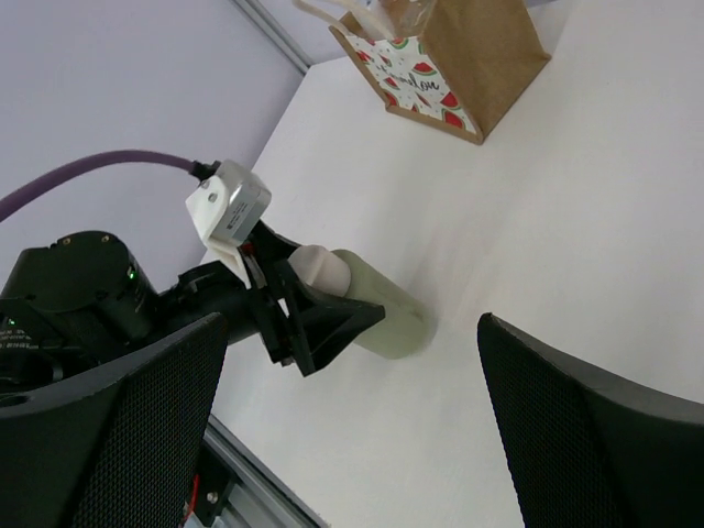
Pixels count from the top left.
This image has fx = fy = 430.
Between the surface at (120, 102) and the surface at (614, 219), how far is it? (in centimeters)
77.6 cm.
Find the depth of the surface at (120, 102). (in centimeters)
74.2 cm.
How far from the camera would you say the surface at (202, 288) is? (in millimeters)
316 mm.
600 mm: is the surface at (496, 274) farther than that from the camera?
No.
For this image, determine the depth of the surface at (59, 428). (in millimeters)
66 mm.
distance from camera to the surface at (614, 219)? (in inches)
15.4 in.
